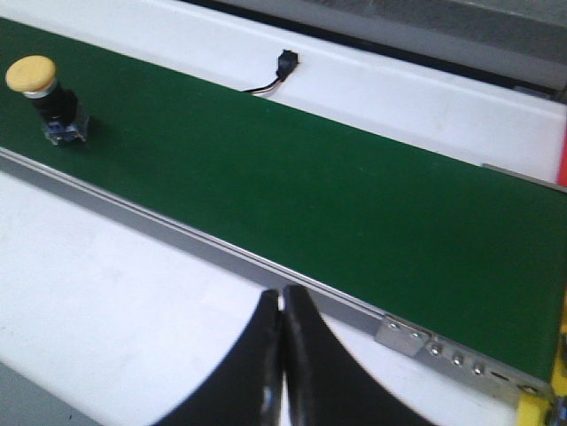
Guess how far the spot at (104,193) is from the lens. Round it. Write numbers in words. Answer: Thirty-eight centimetres
What depth does the camera see the spot at (340,179) at? Round it. Write numbers in words. Answer: Thirty-six centimetres
distance from the spot at (104,193) to the spot at (66,241)? Round it. Write numbers in words. Answer: Nine centimetres
Camera distance of the spot at (66,241)? Round it. Write numbers in words. Answer: Forty-three centimetres
Estimate depth: the spot at (295,129). Round it. Write numbers in words. Answer: Thirty-nine centimetres
How far off is the spot at (68,117) from whoever took this picture? Round it. Write numbers in words. Answer: Thirty-eight centimetres
